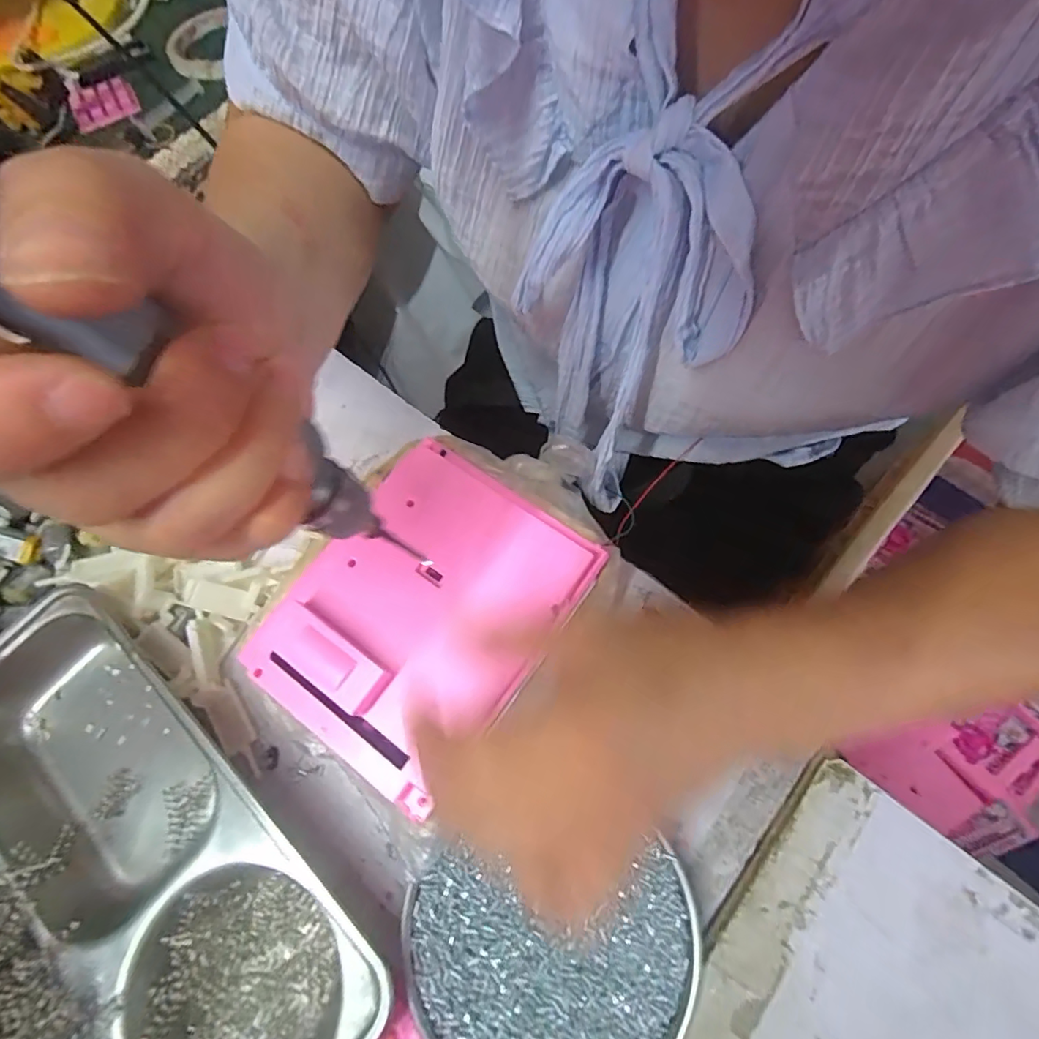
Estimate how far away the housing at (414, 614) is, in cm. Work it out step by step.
Opposite edges: (514, 490), (329, 750)
Actual size ≈ 16.1 cm
Size in pixels = √((514 - 329)² + (750 - 490)²) = 319 px
Focal length ≈ 530 px
Distance from the camera = focal length · actual size / size in pixels = 530 · 16.1 / 319 = 26.7 cm
